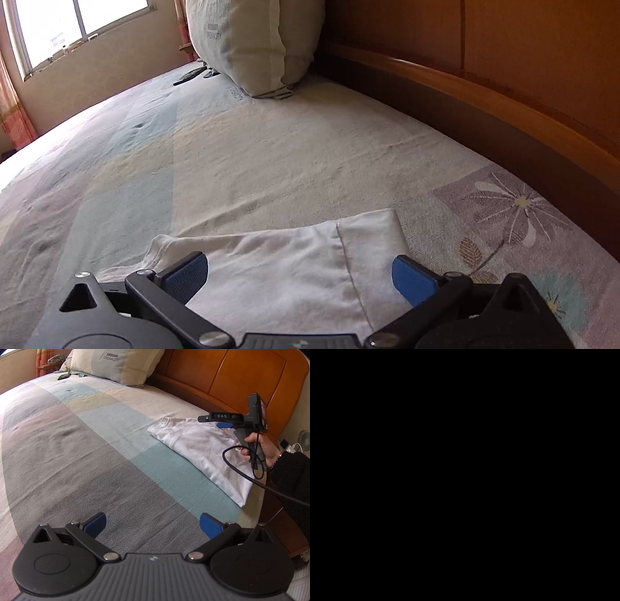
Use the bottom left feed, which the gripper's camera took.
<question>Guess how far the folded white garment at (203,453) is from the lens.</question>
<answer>30.0 cm</answer>
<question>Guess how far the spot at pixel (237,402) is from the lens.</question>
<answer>47.7 cm</answer>
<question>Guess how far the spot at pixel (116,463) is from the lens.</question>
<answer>25.7 cm</answer>
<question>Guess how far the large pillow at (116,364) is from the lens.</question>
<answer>50.5 cm</answer>
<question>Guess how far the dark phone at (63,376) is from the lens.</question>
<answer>65.2 cm</answer>
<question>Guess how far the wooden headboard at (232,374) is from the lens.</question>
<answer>42.3 cm</answer>
